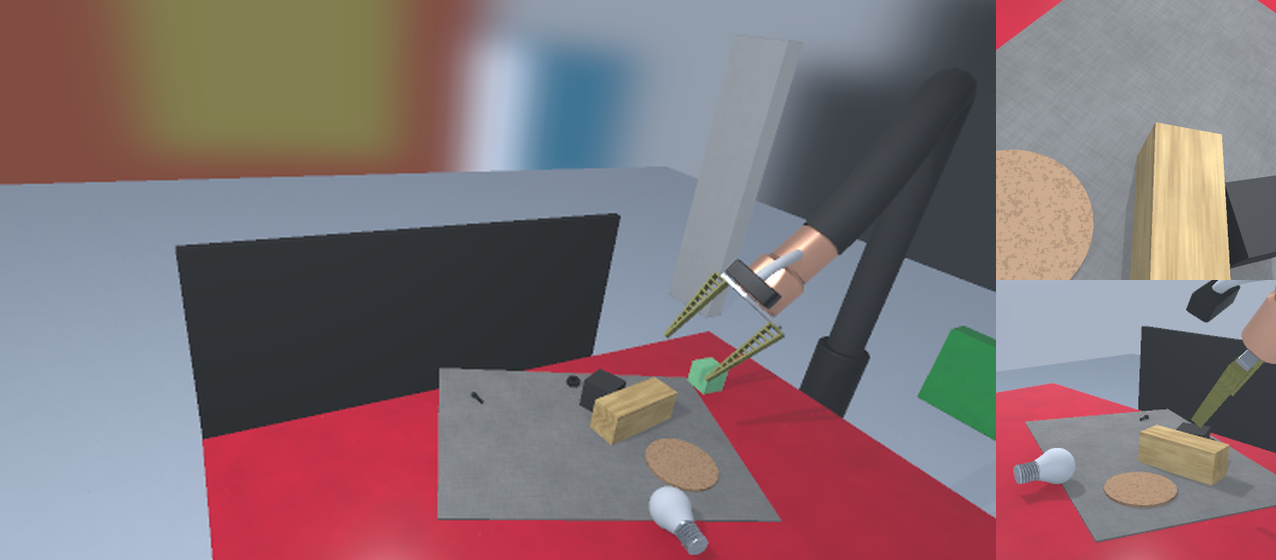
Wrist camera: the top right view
Query: Work out whether pixel (1043,175) or the block located at (1179,245) is the more distant one.
Result: Pixel (1043,175) is further away.
Query: Which is farther out, the cube located at (1262,220) or pixel (1269,48)?
Result: pixel (1269,48)
Query: Estimate the real-world distance between the block located at (1179,245) and the cube located at (1262,220).
Result: About 5.8 cm.
Query: How far away from the viewer does the coaster located at (1003,230) sit?
Result: It's about 22.7 cm away.
Query: Any idea how far pixel (1108,75) is from the coaster located at (1003,230)?
Result: I'd say 14.1 cm.
Query: Along the viewing direction, how far away is pixel (1108,75)?
Result: Estimated at 30.4 cm.
Query: Checking: how far is pixel (1261,223) from my camera right now?
Result: The camera is 22.0 cm from pixel (1261,223).
Query: I want to know how far pixel (1088,161) is from the camera.
Result: 26.5 cm, roughly.
